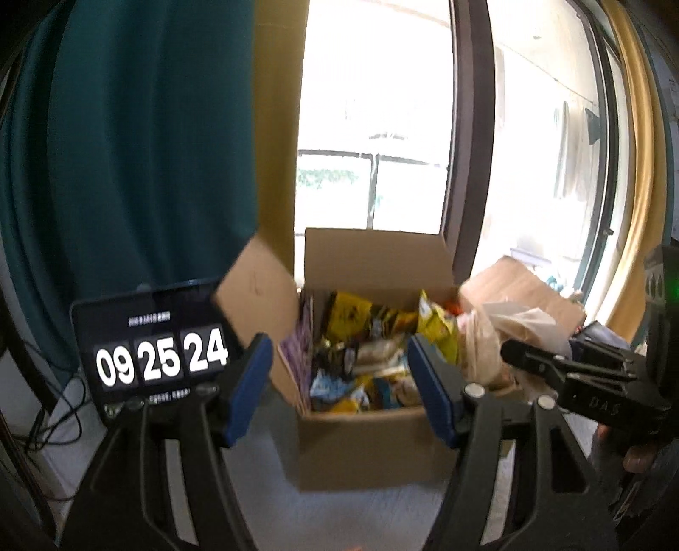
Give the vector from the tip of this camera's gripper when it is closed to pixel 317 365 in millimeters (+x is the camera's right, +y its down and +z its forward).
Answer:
(-25, 82, 191)

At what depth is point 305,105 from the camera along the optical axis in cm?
145.2

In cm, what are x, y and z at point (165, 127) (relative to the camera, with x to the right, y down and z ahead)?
(-18.2, -15.6, 20.0)

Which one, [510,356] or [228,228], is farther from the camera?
[228,228]

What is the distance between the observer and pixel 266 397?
33.9 cm

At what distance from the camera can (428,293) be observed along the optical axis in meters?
0.426

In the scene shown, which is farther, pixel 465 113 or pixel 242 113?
pixel 465 113

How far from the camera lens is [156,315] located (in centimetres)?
26.8

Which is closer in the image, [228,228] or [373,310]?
[228,228]

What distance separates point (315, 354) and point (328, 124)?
5.381ft

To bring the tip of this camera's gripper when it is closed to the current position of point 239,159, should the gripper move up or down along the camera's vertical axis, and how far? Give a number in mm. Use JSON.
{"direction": "up", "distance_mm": 154}

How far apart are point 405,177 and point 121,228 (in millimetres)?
1888

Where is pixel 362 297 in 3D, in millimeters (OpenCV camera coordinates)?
(41, 37, 416)

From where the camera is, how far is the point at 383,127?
1.610 m

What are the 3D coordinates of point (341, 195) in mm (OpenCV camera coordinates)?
(31, -567, 1821)

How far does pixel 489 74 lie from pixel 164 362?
0.726m

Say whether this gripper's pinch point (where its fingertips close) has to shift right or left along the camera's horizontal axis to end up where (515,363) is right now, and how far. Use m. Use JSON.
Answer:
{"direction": "right", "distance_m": 0.122}

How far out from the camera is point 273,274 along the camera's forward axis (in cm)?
29.9

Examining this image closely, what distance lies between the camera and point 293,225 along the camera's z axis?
0.344 meters

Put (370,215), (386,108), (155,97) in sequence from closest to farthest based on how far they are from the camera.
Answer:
(155,97)
(386,108)
(370,215)

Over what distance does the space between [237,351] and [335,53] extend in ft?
5.956

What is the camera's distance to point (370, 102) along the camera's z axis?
149.4 cm

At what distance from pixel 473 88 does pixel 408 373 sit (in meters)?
0.501

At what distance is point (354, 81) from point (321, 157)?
59.9 centimetres

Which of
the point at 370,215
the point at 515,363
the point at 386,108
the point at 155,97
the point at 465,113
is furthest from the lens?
the point at 370,215

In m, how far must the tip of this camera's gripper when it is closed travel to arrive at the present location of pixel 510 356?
0.122

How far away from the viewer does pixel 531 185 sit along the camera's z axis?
1382mm
